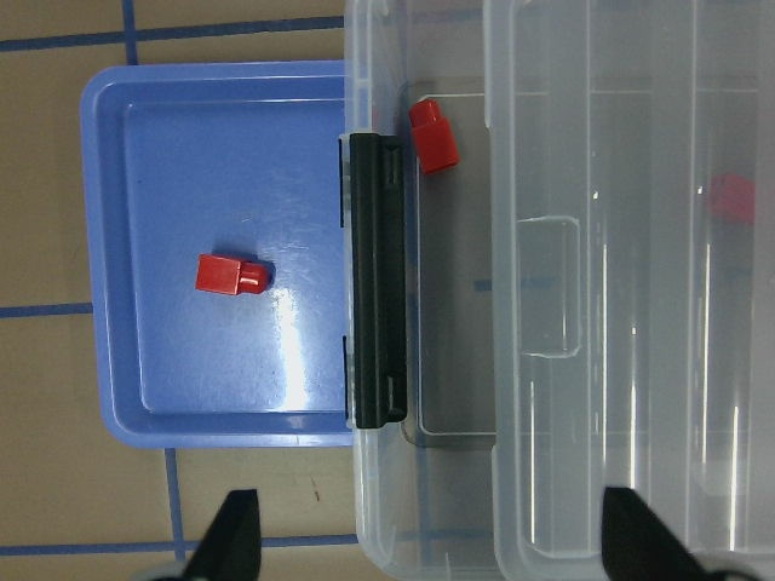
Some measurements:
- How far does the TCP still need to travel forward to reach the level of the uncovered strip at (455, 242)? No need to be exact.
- about 35 cm
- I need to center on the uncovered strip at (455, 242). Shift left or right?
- right
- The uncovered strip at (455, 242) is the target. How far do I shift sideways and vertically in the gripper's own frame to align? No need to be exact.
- right 5 cm and up 7 cm
